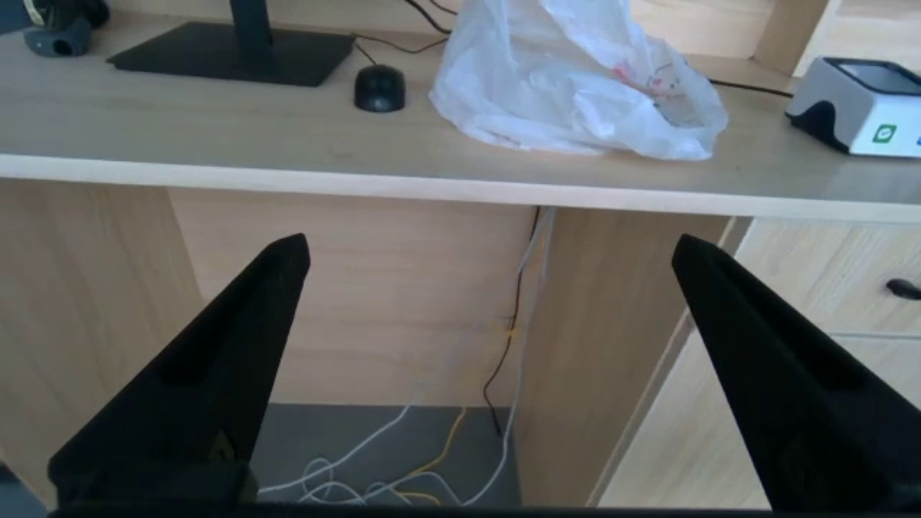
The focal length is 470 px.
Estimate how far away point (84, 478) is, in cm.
6.2
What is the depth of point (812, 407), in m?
0.077
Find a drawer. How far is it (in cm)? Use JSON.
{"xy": [826, 264], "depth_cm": 41.7}
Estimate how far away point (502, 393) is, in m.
1.209
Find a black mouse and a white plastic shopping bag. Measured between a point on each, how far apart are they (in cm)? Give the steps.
Black mouse: at (379, 81), depth ≈ 45.6 cm
White plastic shopping bag: at (557, 81), depth ≈ 35.9 cm
Difference in the image plane ≈ 15.7 cm
Depth difference = 45.6 − 35.9 = 9.7 cm
Total distance = √(difference in the image plane² + depth difference²) = √(15.7² + 9.7²) = 18.5 cm
